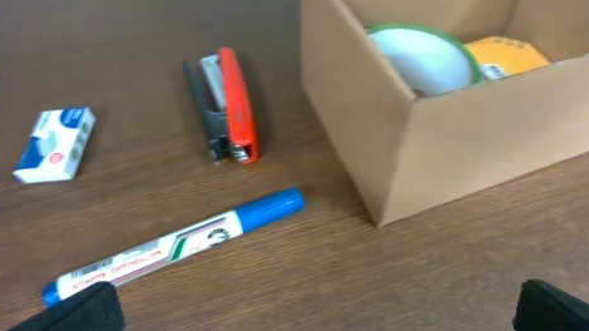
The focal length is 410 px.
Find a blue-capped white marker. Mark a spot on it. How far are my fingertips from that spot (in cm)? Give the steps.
Where the fingertips would meet: pixel (320, 301), depth: about 9.5 cm
Blue-capped white marker: pixel (191, 240), depth: about 21.7 cm
Forward = object depth - fingertip depth = 21.7 - 9.5 = 12.2 cm
Right of the fingertips: about -7.0 cm
Down from the fingertips: about 1.0 cm
Straight-line distance = sqrt(forward^2 + right^2 + down^2) = sqrt(12.2^2 + (-7.0)^2 + 1.0^2) = 14.1 cm
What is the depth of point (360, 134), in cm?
22.5
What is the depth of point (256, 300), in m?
0.212
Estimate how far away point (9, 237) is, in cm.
23.0
